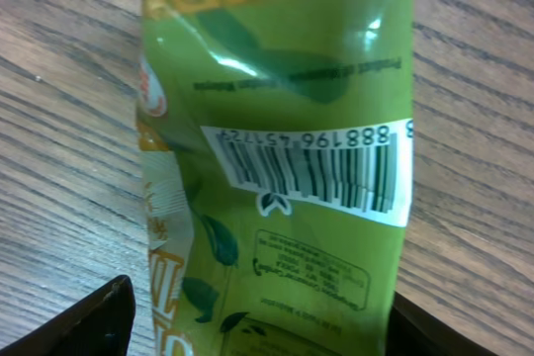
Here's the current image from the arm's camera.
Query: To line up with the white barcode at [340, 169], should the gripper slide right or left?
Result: Right.
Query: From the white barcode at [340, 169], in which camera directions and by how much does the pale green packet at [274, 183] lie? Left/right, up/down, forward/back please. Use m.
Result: Left 0.013 meters, then down 0.003 meters, then forward 0.008 meters.
